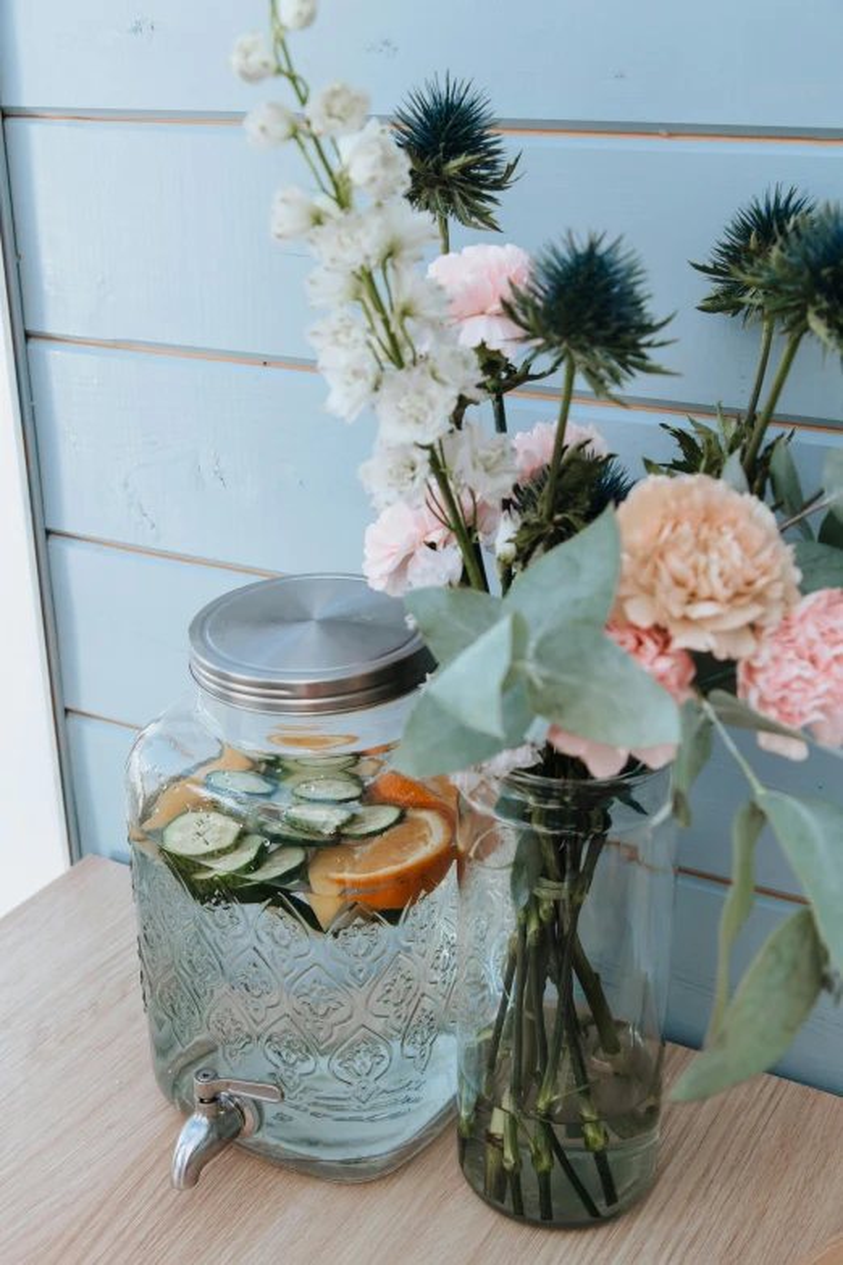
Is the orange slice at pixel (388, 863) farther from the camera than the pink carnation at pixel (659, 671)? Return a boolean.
true
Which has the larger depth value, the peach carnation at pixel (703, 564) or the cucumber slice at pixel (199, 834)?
the cucumber slice
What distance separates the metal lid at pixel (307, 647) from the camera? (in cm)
93 cm
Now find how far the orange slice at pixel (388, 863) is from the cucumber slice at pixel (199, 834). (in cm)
9 cm
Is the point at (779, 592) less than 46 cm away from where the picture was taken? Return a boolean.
false
